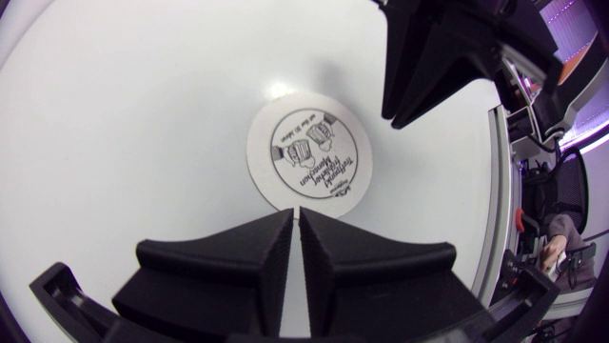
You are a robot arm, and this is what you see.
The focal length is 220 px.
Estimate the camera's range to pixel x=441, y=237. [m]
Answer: 0.17 m.
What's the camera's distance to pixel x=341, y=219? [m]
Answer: 0.15 m.
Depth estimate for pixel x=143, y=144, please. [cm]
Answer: 13 cm.
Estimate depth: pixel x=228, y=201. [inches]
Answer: 5 in.
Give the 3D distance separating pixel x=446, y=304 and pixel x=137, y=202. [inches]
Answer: 7 in.
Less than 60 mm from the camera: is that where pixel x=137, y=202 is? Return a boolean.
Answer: False
